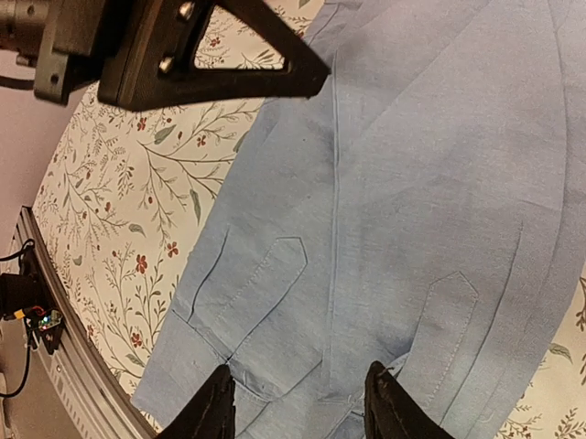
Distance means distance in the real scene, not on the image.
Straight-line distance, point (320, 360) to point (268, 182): 13.0 cm.
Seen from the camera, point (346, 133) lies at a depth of 20.9 cm.
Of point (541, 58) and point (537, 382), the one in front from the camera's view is point (537, 382).
